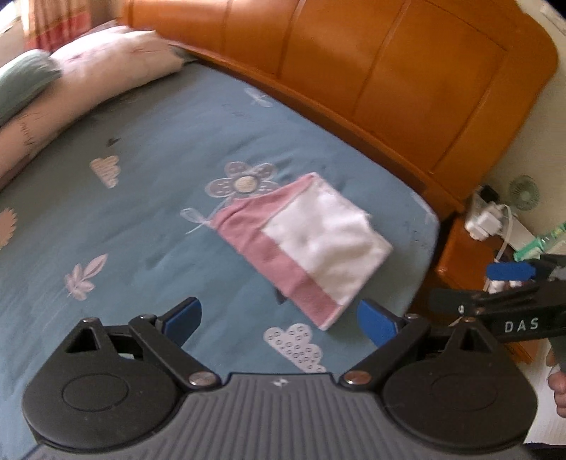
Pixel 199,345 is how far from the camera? 401 mm
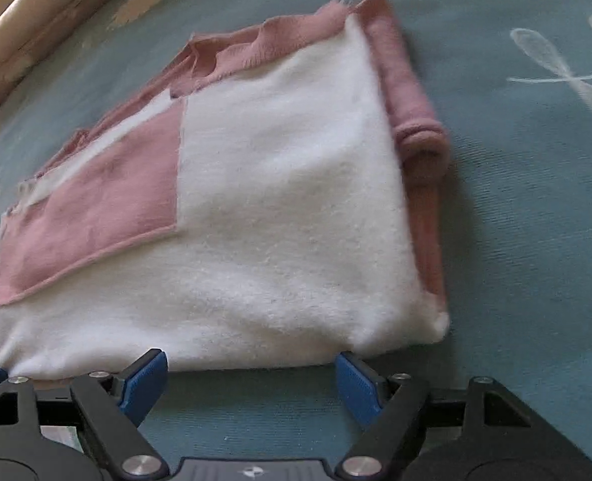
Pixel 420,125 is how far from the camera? 173 mm
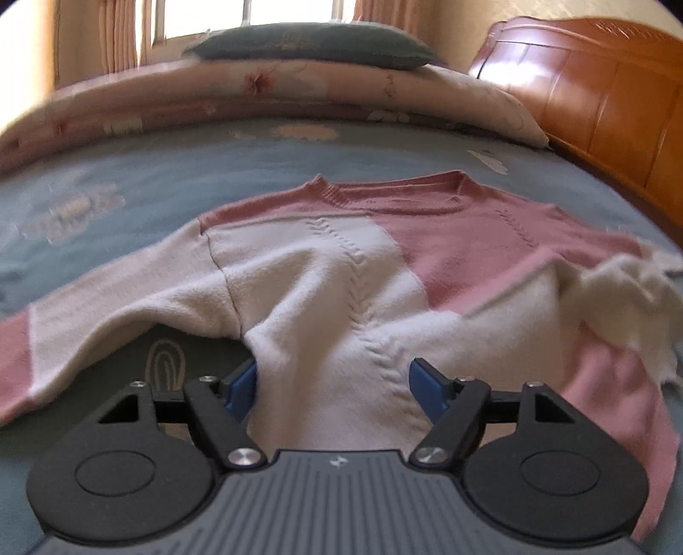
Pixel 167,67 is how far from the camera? 601 mm
